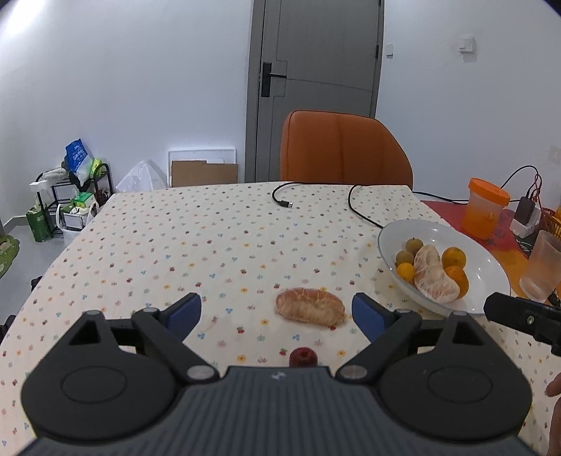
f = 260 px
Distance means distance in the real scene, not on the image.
**Question:** What is the direct line distance between point x=290, y=250 and point x=366, y=174?
**Answer:** That's roughly 527 mm.

**Question:** I need to know: is point x=135, y=270 nearer the camera than point x=245, y=196 is?
**Answer:** yes

**Question:** Which one's further back, point x=310, y=278 or point x=182, y=121?
**Answer:** Farther: point x=182, y=121

**Question:** Could you estimate how far point x=146, y=37 is from the camera?
**Answer:** Roughly 1152 mm.

**Question:** At what distance from the camera does point x=366, y=174 appear?
**Answer:** Point x=366, y=174 sits about 764 mm away.

**Question:** Is point x=290, y=250 more than 200 mm from where the picture was taken?
**Answer:** yes

